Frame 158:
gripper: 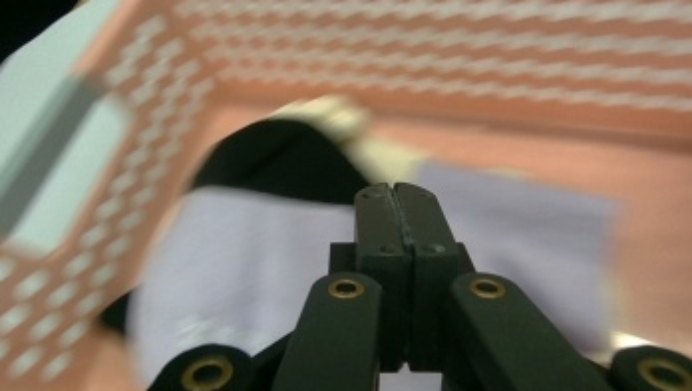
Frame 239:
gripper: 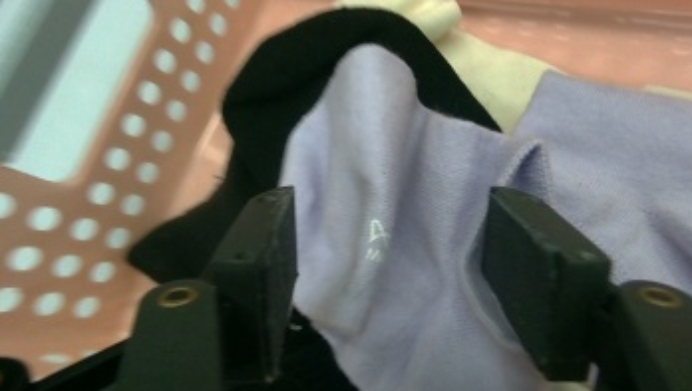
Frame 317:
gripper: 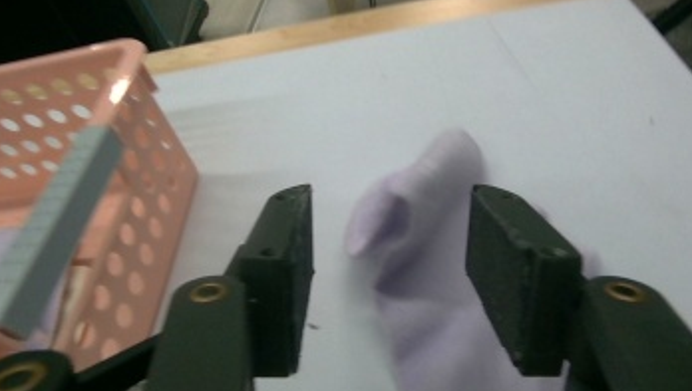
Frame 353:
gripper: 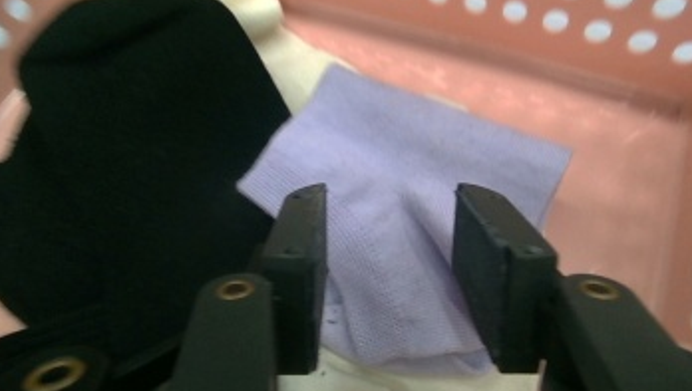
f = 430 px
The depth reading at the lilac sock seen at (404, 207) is 13.1 centimeters.
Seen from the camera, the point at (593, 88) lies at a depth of 16.4 centimeters.
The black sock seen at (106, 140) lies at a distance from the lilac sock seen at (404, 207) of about 10.4 centimeters.
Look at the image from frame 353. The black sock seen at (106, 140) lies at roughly 14.9 centimeters from the camera.
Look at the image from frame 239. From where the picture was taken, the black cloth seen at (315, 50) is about 15.7 centimeters away.
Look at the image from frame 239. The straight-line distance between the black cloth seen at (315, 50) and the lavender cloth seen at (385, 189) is 7.5 centimeters.
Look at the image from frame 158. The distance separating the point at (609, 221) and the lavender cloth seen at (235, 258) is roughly 15.7 centimeters.
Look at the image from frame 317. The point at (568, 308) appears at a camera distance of 7.1 centimeters.
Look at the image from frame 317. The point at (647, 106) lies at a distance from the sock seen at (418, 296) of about 15.7 centimeters.
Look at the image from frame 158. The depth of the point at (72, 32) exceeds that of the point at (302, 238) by 19.0 centimeters.
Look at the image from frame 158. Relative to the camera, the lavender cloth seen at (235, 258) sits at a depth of 19.8 centimeters.
